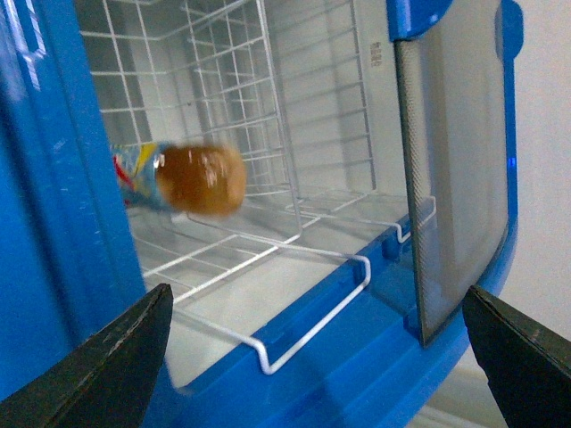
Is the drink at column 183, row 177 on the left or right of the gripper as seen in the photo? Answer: left
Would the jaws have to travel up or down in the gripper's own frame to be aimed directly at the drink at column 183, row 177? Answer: down
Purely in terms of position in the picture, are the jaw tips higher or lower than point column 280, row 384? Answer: higher
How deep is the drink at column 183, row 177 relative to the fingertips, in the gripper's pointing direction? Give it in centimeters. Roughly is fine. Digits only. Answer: 20
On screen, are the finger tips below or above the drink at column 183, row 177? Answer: below
